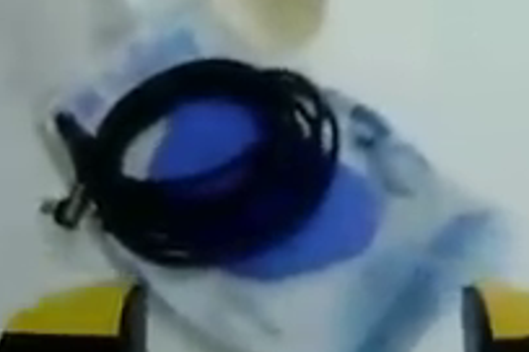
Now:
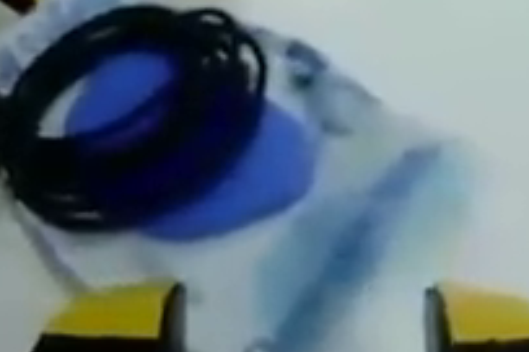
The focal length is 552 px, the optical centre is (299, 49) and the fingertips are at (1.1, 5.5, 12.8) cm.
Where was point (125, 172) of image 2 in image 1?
[210, 216]
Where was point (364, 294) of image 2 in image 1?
[423, 333]
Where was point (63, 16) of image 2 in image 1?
[145, 60]
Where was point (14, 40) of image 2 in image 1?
[98, 77]
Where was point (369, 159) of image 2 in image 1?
[427, 218]
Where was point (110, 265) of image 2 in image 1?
[199, 297]
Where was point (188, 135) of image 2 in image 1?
[267, 187]
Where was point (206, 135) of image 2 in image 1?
[283, 188]
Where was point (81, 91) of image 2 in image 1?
[163, 134]
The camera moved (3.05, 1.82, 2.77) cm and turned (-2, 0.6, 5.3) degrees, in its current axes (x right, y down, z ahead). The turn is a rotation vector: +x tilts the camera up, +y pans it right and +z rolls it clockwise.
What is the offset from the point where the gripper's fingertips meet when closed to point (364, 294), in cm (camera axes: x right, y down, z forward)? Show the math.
Same point in image 1: (423, 333)
Lens distortion: too large to triangulate
Depth ≈ 13.4 cm
Right of the camera ≈ 1.7 cm
Down from the camera ≈ 6.5 cm
Offset = (right, down, depth) - fingertips = (1.7, 6.5, 13.4) - (1.1, 5.5, 12.8) = (0.6, 1.0, 0.6) cm
If I closed now, would that point be between the fingertips? maybe
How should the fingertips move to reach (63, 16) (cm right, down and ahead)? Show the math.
Same point in image 1: (145, 60)
Lens distortion: too large to triangulate
Depth ≈ 24.9 cm
Right of the camera ≈ -11.4 cm
Down from the camera ≈ -1.6 cm
Offset = (right, down, depth) - fingertips = (-11.4, -1.6, 24.9) - (1.1, 5.5, 12.8) = (-12.5, -7.1, 12.1) cm
If I closed now, would that point be between the fingertips? no
